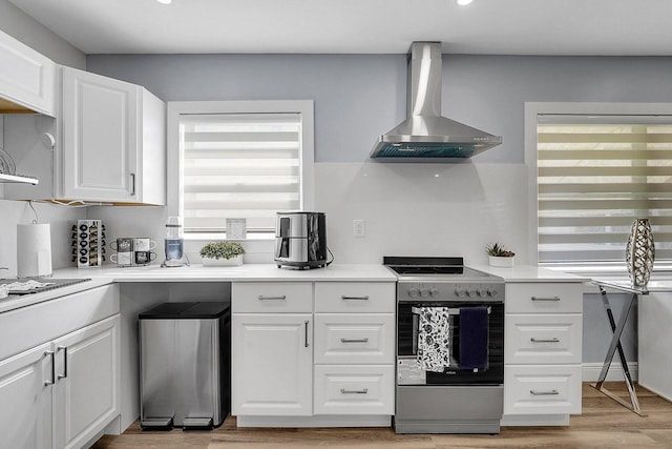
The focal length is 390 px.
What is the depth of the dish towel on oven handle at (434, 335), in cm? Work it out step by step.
Edges: (434, 306), (434, 372)
Physical size: about 34.9 cm
Size in the image = 372 - 306 = 66 px
Distance = focal length * physical size / size in the image = 390 * 34.9 / 66 = 206.2 cm
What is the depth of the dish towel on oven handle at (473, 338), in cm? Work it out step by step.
Edges: (473, 307), (473, 369)
Physical size: about 33.3 cm
Size in the image = 369 - 307 = 62 px
Distance = focal length * physical size / size in the image = 390 * 33.3 / 62 = 209.5 cm
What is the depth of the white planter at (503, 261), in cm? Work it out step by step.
Edges: (488, 261), (514, 261)
Physical size: about 17.5 cm
Size in the image = 514 - 488 = 26 px
Distance = focal length * physical size / size in the image = 390 * 17.5 / 26 = 262.5 cm
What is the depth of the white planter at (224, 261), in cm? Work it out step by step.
Edges: (201, 262), (243, 259)
Physical size: about 27.8 cm
Size in the image = sqrt((243 - 201)^2 + (262 - 259)^2) = 42 px
Distance = focal length * physical size / size in the image = 390 * 27.8 / 42 = 258.1 cm
